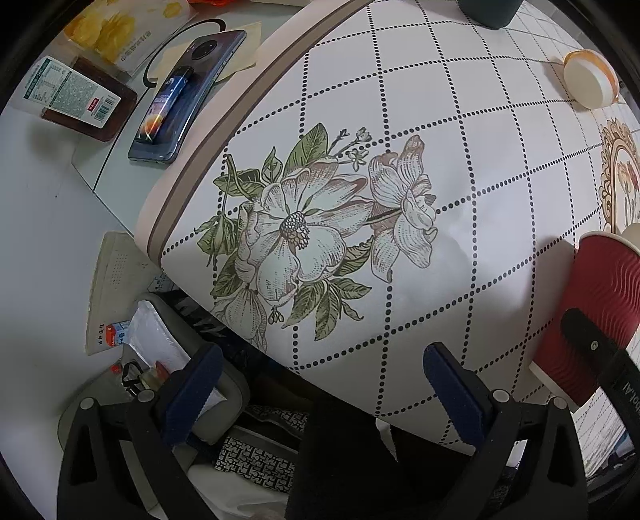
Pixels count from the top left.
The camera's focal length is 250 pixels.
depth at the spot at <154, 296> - 52.9 cm.
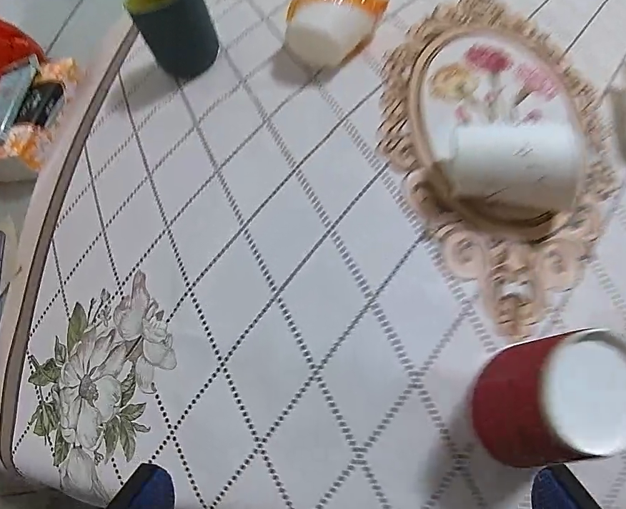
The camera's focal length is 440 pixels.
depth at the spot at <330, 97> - 39.2 cm.
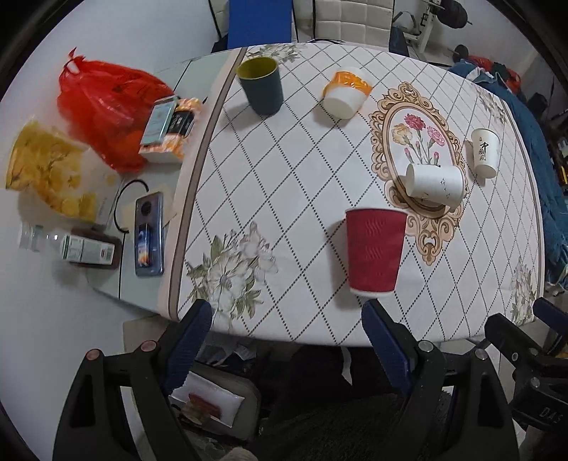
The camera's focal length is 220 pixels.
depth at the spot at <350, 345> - 30.3 cm.
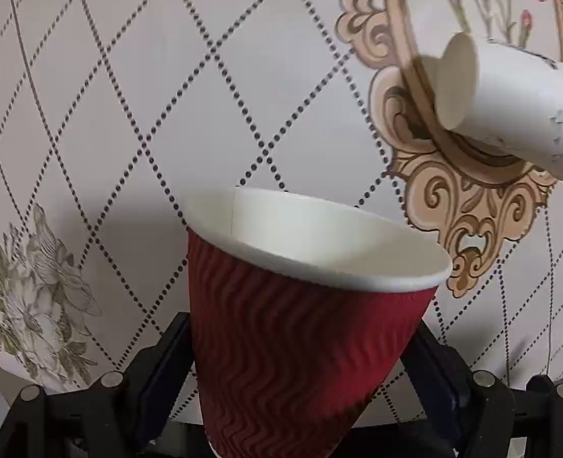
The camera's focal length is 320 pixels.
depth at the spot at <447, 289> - 19.1 cm.
